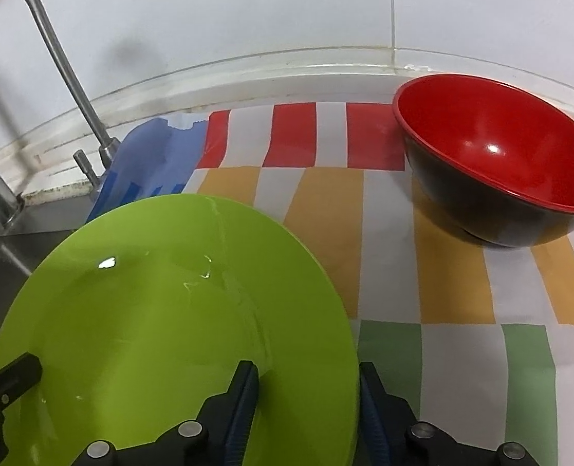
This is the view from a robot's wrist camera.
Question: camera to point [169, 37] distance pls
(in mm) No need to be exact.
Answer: roughly 218 mm

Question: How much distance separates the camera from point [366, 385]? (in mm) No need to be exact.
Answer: roughly 89 mm

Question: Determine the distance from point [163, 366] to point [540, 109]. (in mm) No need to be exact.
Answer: roughly 239 mm

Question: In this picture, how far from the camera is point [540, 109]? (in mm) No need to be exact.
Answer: roughly 128 mm

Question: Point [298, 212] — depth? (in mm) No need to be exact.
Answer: roughly 174 mm

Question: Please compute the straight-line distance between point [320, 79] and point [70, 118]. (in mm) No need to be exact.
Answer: roughly 280 mm

